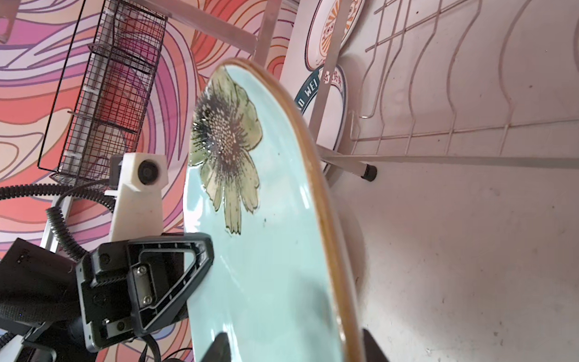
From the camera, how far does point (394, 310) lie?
0.261 m

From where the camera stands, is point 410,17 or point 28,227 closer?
point 410,17

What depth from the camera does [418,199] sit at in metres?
0.265

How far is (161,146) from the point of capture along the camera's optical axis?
71.1 centimetres

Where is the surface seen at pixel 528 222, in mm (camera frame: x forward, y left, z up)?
(185, -140, -23)

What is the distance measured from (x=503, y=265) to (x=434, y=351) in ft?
0.245

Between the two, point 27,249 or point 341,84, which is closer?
point 27,249

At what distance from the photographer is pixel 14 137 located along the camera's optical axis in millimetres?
608

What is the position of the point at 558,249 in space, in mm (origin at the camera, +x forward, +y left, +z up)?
(170, -144, -34)

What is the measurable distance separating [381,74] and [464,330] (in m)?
0.256

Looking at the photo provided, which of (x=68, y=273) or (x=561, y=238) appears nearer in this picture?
(x=561, y=238)

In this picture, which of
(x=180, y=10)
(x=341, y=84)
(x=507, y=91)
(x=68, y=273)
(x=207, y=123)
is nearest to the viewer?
(x=207, y=123)

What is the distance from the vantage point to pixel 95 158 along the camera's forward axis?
646 millimetres

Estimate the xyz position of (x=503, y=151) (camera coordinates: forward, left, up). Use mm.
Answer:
(207, -142, 19)

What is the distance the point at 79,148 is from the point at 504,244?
0.716 m

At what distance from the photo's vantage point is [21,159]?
61.5cm

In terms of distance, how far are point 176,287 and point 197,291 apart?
1.6 cm

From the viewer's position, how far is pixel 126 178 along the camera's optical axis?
26.0 cm

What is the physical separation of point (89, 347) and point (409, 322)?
23.3 cm

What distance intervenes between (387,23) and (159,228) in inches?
13.13

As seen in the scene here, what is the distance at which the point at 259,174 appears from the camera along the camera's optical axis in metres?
0.117

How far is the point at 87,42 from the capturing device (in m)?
0.632

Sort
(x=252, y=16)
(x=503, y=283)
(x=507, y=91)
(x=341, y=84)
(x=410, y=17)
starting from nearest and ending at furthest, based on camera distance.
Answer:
1. (x=503, y=283)
2. (x=507, y=91)
3. (x=410, y=17)
4. (x=341, y=84)
5. (x=252, y=16)
